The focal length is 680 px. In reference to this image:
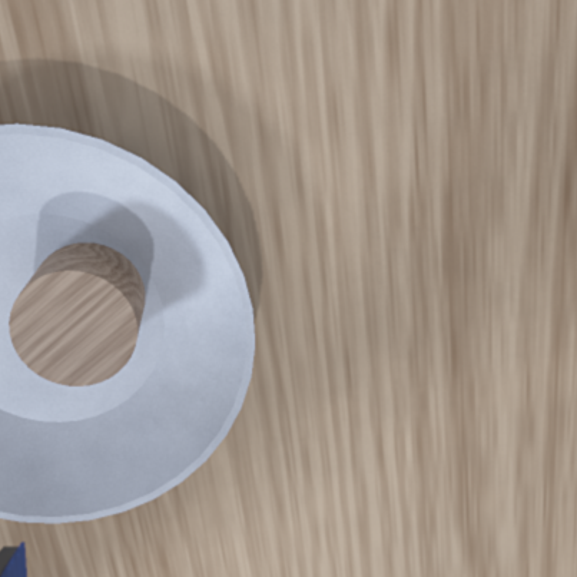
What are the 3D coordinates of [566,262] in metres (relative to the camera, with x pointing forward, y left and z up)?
(0.273, -0.110, 0.010)

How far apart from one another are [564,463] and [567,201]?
0.121 metres

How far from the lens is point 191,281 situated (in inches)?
9.63

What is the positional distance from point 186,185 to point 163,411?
0.292 ft

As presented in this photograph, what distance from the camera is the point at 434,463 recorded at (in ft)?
0.982

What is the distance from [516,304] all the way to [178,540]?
177 millimetres

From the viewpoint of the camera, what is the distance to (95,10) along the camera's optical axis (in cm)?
22.1

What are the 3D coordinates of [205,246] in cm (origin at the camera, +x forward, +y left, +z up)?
(23.2, 2.9, 1.4)

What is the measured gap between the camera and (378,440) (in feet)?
0.958

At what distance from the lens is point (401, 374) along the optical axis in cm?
28.2

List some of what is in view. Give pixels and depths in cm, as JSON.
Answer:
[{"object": "cylinder", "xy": [79, 315], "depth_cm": 21.9}]

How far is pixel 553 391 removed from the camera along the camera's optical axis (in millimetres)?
293

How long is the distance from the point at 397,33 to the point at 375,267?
8.5 centimetres

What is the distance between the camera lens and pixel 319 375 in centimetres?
27.8

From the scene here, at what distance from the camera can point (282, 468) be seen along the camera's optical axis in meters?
0.291
